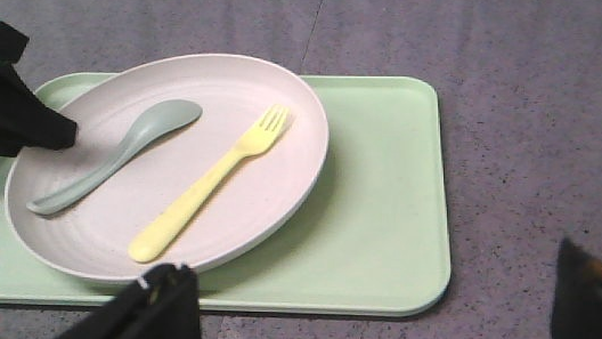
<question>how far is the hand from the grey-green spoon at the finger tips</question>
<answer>Approximately 41.5 centimetres</answer>
